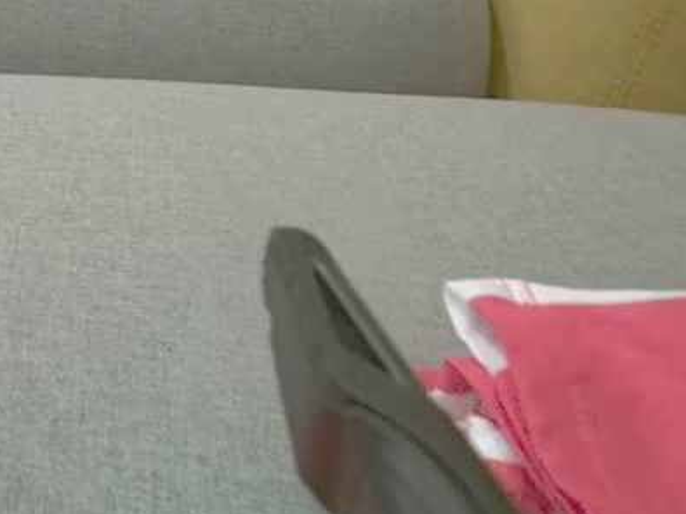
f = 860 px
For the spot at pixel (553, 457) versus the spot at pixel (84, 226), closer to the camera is the spot at pixel (553, 457).
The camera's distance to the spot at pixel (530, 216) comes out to 31.0 cm.
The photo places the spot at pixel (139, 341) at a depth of 22.7 cm.
